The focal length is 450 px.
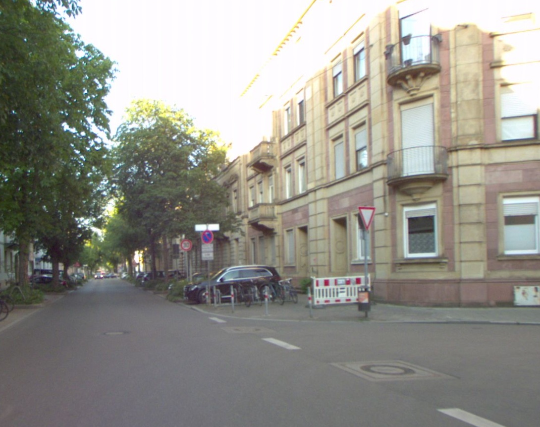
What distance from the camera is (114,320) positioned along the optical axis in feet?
45.6

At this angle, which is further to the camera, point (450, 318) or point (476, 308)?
point (476, 308)

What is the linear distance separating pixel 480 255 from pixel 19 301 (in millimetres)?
18108

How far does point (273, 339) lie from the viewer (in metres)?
10.5

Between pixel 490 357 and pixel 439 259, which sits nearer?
pixel 490 357

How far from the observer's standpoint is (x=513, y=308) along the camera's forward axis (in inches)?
642

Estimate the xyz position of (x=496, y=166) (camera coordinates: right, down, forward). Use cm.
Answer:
(662, -129, 1692)

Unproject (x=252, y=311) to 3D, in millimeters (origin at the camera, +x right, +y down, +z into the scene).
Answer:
(-822, 3663, 16899)

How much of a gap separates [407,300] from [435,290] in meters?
0.90

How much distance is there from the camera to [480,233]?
16574 mm

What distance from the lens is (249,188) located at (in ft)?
107

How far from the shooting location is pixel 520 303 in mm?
16299

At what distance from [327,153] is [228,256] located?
691 inches

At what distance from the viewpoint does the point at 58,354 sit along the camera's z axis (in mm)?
8125

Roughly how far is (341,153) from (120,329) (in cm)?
1320

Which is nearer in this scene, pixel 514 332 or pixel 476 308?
pixel 514 332

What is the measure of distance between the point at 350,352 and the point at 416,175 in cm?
966

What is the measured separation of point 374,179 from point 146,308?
10529mm

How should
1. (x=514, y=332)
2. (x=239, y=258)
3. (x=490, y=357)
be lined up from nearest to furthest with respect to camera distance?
(x=490, y=357), (x=514, y=332), (x=239, y=258)

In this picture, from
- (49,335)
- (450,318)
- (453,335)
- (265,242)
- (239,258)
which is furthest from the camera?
(239,258)

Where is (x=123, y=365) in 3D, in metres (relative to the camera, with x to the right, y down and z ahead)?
(-2.56, 2.62, 7.24)

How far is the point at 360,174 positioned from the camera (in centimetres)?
1966

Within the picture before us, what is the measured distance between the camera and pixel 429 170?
56.7 feet
